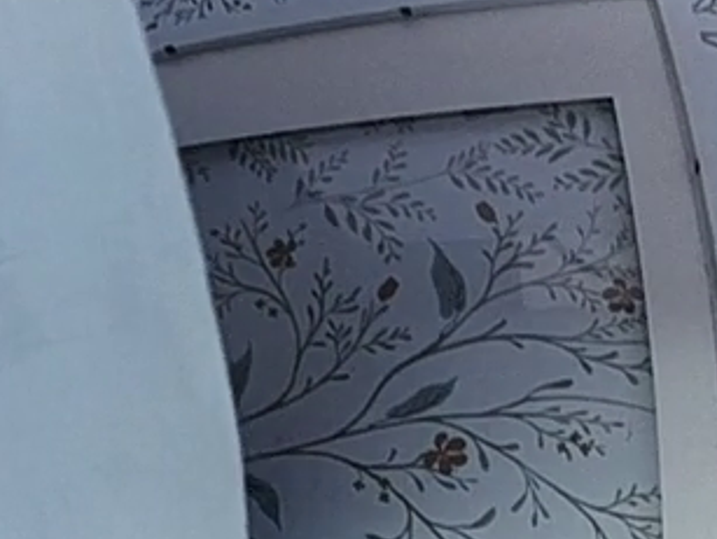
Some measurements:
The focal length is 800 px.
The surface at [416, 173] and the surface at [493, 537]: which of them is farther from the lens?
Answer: the surface at [416, 173]
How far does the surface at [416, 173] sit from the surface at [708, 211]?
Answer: approx. 12.0 centimeters
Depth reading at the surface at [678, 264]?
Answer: approx. 29.4 centimeters
